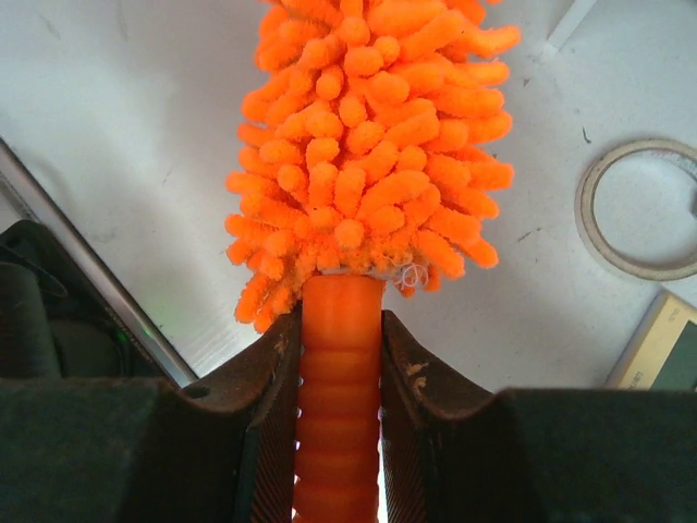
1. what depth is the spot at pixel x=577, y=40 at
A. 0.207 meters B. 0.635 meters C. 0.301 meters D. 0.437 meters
C
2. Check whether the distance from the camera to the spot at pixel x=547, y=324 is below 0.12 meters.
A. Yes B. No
B
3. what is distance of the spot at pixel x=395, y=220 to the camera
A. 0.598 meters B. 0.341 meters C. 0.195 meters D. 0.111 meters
D
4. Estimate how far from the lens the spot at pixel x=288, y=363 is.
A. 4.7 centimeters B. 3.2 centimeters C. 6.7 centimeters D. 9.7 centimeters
D
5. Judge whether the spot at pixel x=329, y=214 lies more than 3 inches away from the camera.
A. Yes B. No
A
